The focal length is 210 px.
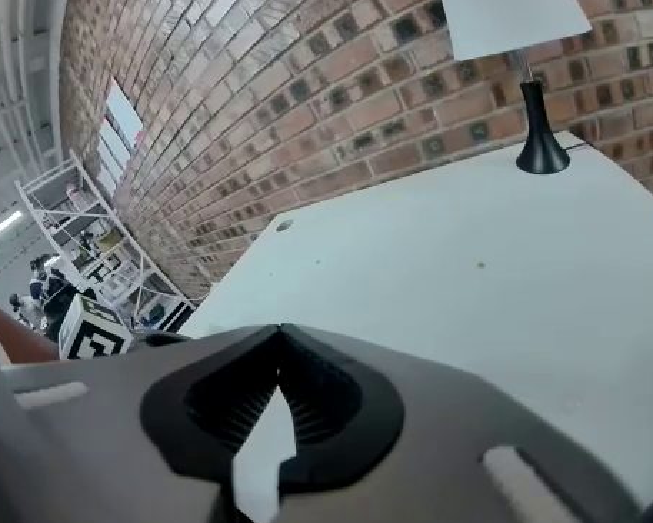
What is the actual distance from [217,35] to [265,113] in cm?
25.7

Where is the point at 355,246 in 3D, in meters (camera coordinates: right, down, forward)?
(0.050, -0.026, 0.383)

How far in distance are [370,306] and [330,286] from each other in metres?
0.078

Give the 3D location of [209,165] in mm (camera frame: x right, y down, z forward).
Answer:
(-416, -343, 645)

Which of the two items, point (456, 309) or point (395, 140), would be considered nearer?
point (456, 309)

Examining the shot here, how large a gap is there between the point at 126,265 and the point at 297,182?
2182 mm

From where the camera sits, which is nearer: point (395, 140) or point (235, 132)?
point (395, 140)

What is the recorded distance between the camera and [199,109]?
0.487m

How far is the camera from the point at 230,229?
2.852 ft

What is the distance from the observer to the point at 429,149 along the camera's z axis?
16.72 inches

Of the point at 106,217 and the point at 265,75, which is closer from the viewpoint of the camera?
the point at 265,75

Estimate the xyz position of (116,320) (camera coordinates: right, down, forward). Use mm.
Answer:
(-244, 86, 186)

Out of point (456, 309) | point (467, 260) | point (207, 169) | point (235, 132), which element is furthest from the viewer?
point (207, 169)

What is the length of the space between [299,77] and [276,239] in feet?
1.329

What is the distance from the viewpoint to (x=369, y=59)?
321 millimetres

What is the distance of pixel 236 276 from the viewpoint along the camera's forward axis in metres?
0.495

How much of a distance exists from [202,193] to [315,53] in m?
0.689

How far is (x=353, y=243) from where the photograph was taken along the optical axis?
38.9 cm

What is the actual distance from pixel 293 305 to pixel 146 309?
7.746 ft

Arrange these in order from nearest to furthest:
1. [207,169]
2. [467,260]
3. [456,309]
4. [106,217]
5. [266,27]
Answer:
[456,309] → [467,260] → [266,27] → [207,169] → [106,217]

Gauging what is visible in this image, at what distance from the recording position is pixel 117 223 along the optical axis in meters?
1.378

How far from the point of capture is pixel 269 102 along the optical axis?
1.427 ft

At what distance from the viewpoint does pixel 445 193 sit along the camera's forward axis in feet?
1.207
